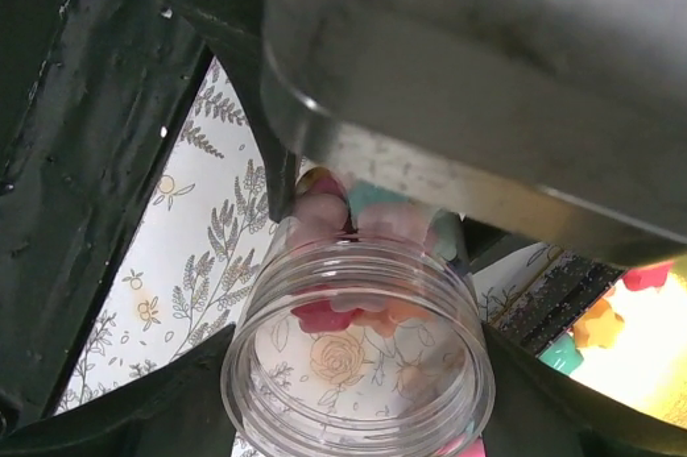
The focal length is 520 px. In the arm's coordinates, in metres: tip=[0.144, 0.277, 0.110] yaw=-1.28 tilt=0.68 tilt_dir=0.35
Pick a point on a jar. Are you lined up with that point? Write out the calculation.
Jar: pixel (356, 377)
Spot straight below the gripper: (359, 337)
Error right in the image: about 0.001 m
Error up in the image: about -0.009 m
Image right, in the arm's axes = (cos(yaw), sin(yaw)) = (cos(-1.28), sin(-1.28)) = (0.287, -0.958)
Image up, in the arm's axes = (-sin(yaw), cos(yaw)) = (0.958, 0.287)
Move = error right * image right + error up * image up = 0.001 * (0.287, -0.958) + (-0.009) * (0.958, 0.287) = (-0.008, -0.004) m
Goal = tip + move = (0.144, 0.277) + (-0.008, -0.004) = (0.136, 0.273) m
Distance to move = sqrt((-0.008)^2 + (-0.004)^2) = 0.009 m
Lined up (within 0.02 m)? 0.009 < 0.02, so yes
